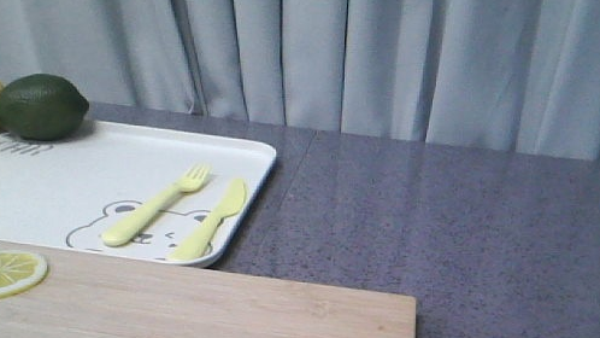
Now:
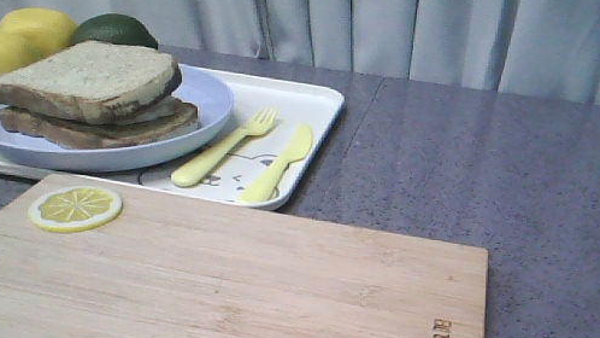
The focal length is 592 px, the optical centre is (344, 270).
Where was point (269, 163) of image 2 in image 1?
[202, 219]
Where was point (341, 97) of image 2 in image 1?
[274, 151]
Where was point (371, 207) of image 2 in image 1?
[305, 259]
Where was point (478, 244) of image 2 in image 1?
[409, 292]
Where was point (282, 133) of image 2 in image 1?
[216, 188]
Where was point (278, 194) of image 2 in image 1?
[212, 250]
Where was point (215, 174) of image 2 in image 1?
[146, 232]
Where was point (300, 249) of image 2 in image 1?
[233, 305]
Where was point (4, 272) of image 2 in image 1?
out of view
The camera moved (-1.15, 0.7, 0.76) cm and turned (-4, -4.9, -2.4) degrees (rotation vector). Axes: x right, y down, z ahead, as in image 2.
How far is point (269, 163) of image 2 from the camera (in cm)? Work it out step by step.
In image 1: (202, 219)
Lens distortion: small
Corrected for the turn = (202, 219) rotated by (4, 4.9, 2.4) degrees = (257, 173)
Shift in x = 257 - 269 = -12 px
Pixels from centre = 257 - 344 = -87 px
Depth = (focal length * move right - pixels from centre * move ahead) / shift = (592 * (-1.15) - (-87) * 0.76) / (-12) = (-680.8 - (-66.12)) / (-12) = -614.68 / (-12) = 51.2 cm
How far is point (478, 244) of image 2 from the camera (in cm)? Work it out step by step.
In image 1: (409, 292)
Lens distortion: small
Corrected for the turn = (409, 292) rotated by (4, 4.9, 2.4) degrees = (461, 254)
Shift in x = 461 - 478 = -17 px
Pixels from centre = 461 - 344 = 117 px
Depth = (focal length * move right - pixels from centre * move ahead) / shift = (592 * (-1.15) - 117 * 0.76) / (-17) = (-680.8 - 88.92) / (-17) = -769.72 / (-17) = 45.3 cm
